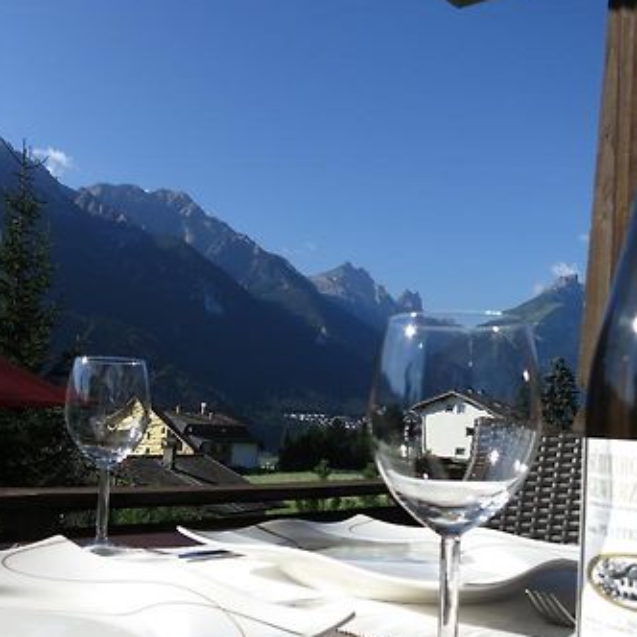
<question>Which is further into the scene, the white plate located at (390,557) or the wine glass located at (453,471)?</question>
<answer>the white plate</answer>
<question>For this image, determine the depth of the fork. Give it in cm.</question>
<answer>about 86.6 centimeters</answer>
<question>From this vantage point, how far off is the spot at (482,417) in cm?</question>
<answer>about 73.9 centimeters</answer>
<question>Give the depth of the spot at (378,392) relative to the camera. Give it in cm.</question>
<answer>about 74.4 centimeters</answer>
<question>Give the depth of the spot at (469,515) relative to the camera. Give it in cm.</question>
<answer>about 73.4 centimeters</answer>
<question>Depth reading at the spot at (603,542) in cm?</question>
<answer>about 69.8 centimeters</answer>
